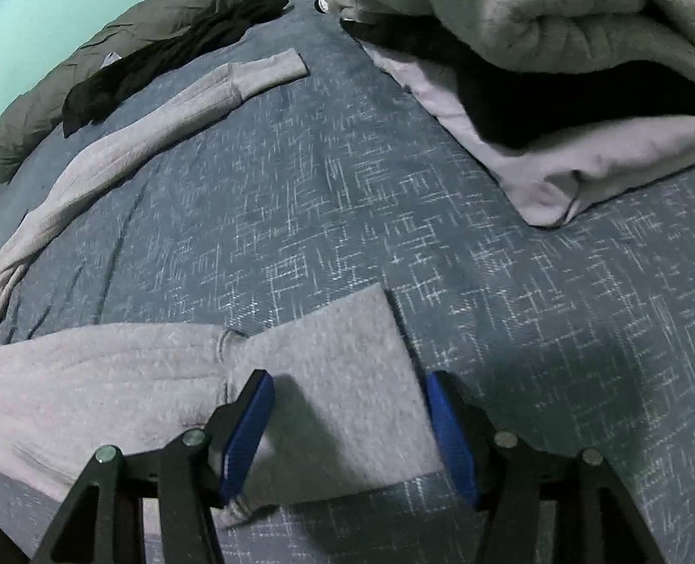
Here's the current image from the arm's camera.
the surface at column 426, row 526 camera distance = 8.8 cm
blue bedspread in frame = Yes
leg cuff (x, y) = column 335, row 355
